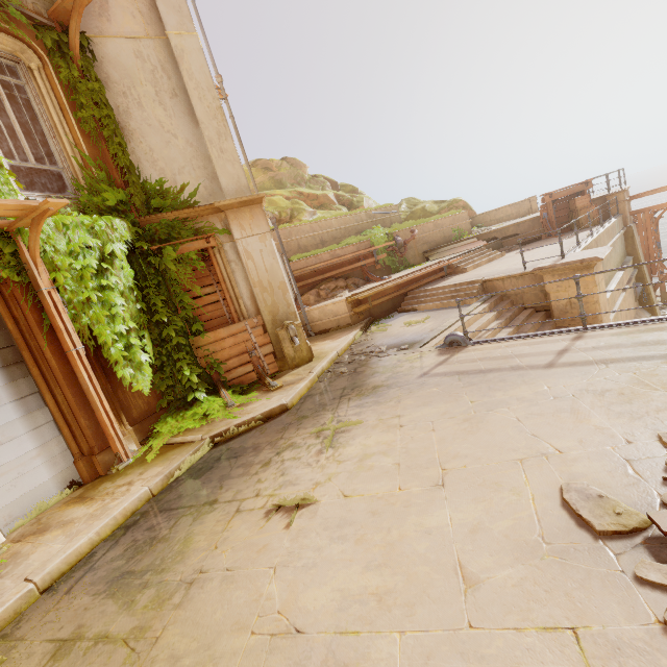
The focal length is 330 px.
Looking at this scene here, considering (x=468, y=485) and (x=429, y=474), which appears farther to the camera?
(x=429, y=474)

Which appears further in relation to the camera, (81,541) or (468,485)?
(81,541)

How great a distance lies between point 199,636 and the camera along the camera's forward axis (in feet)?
8.68

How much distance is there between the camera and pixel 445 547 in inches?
108

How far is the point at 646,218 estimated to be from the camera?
1653cm

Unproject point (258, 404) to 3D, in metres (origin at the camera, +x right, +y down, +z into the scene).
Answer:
(-1.56, 1.50, 7.00)

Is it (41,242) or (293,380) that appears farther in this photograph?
(293,380)

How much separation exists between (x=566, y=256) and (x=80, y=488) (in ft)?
41.7

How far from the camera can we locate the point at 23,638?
125 inches

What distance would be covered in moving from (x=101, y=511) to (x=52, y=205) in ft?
14.7

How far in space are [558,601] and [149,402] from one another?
24.9 feet

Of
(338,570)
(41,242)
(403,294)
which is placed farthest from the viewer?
(403,294)

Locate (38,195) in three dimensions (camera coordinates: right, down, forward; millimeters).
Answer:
(-5509, -2575, 6219)

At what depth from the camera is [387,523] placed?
3156 mm

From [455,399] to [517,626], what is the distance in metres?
3.15

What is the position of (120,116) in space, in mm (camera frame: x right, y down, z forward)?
(-4741, -4833, 7418)

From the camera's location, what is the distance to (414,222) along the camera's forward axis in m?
17.7

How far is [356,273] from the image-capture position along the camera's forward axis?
15664mm

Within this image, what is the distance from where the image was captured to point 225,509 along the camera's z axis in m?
4.15

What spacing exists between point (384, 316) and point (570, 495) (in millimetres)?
10503

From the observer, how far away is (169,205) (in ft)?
25.9

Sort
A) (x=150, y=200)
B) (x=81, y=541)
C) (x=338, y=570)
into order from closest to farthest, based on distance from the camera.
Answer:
1. (x=338, y=570)
2. (x=81, y=541)
3. (x=150, y=200)

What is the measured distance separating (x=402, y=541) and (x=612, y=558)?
58.0 inches
